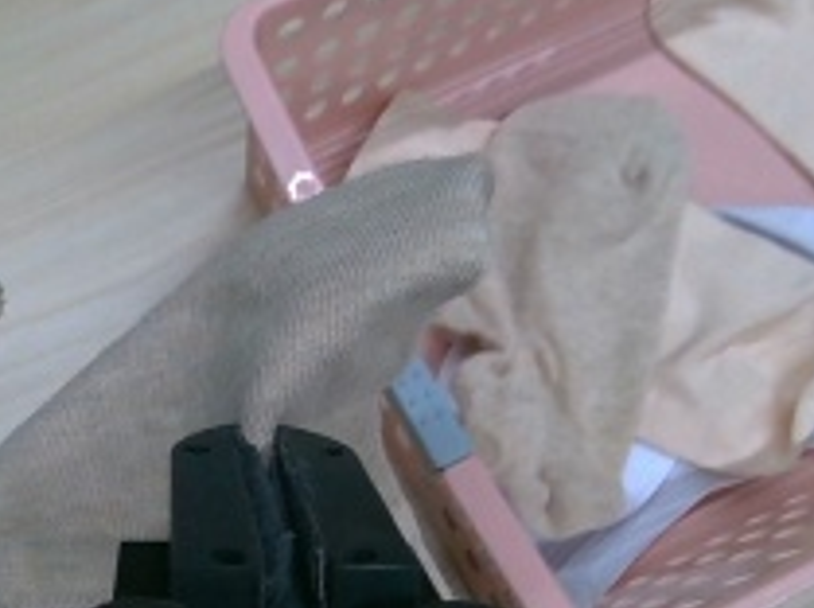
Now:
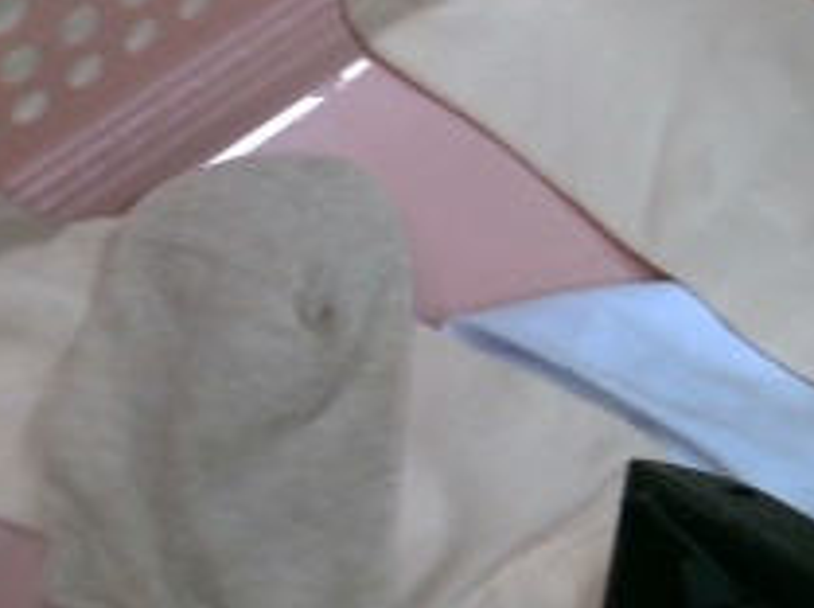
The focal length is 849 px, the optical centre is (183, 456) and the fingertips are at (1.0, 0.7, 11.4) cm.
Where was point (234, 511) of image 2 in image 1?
[565, 287]
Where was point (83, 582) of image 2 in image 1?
[463, 316]
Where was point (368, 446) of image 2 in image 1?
[651, 263]
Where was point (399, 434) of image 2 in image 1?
[671, 259]
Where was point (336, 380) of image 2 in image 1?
[637, 220]
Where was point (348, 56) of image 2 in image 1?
[646, 50]
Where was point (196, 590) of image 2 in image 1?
[538, 327]
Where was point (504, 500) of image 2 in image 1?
[736, 302]
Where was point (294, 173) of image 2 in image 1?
[623, 100]
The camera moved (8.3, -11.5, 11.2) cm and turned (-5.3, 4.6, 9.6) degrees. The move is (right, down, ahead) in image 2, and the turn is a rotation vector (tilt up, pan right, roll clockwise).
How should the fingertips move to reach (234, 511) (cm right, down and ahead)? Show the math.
In image 1: (565, 287)
Lens distortion: small
Without the rotation = (565, 287) rotated by (5.3, -4.6, -9.6) degrees = (455, 154)
Parallax in y = 154 - 511 = -357 px
Pixels from centre = 154 - 456 = -302 px
Depth = (focal length · move down - pixels from centre · move ahead) / parallax = (849 · (-11.5) - (-302) · 11.2) / (-357) = (-9763.5 - (-3382.4)) / (-357) = -6381.1 / (-357) = 17.9 cm
Right of the camera = (x - centre x) · depth / focal length = (234 - 183) · 17.9 / 849 = 1.1 cm
Down from the camera = (y - centre y) · depth / focal length = (511 - 456) · 17.9 / 849 = 1.2 cm
Offset = (right, down, depth) - fingertips = (1.1, 1.2, 17.9) - (1.0, 0.7, 11.4) = (0.1, 0.5, 6.5) cm
Between the fingers? no
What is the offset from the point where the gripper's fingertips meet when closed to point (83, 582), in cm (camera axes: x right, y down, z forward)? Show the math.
In image 1: (463, 316)
Lens distortion: small
Without the rotation = (463, 316) rotated by (5.3, -4.6, -9.6) degrees = (361, 199)
Parallax in y = 199 - 582 = -383 px
Pixels from centre = 199 - 456 = -257 px
Depth = (focal length · move down - pixels from centre · move ahead) / parallax = (849 · (-11.5) - (-257) · 11.2) / (-383) = (-9763.5 - (-2878.4)) / (-383) = -6885.1 / (-383) = 18.0 cm
Right of the camera = (x - centre x) · depth / focal length = (83 - 183) · 18.0 / 849 = -2.1 cm
Down from the camera = (y - centre y) · depth / focal length = (582 - 456) · 18.0 / 849 = 2.7 cm
Offset = (right, down, depth) - fingertips = (-2.1, 2.7, 18.0) - (1.0, 0.7, 11.4) = (-3.1, 2.0, 6.6) cm
Between the fingers? no
